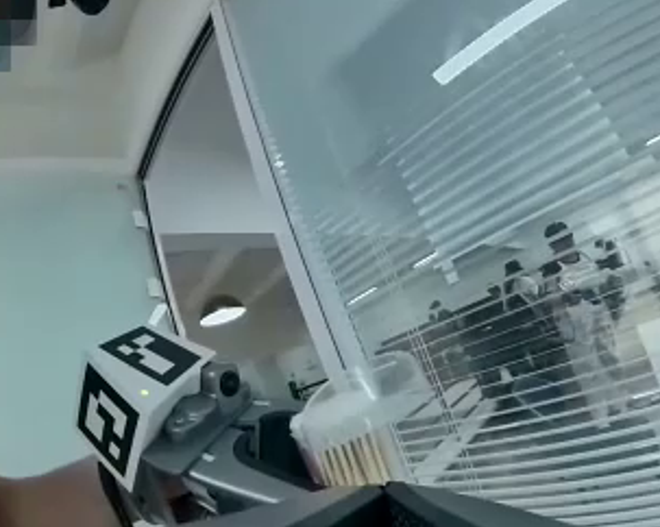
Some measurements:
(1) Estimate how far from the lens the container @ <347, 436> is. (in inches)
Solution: Close to 6.1 inches.
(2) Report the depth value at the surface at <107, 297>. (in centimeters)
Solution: Depth: 125.0 centimeters.
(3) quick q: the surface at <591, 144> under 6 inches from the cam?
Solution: no
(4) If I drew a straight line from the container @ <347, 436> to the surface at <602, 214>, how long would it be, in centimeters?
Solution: 38.8 centimeters or so.
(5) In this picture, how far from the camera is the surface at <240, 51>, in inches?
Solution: The surface at <240, 51> sits about 32.9 inches away.
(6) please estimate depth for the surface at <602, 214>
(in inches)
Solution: Roughly 12.5 inches.
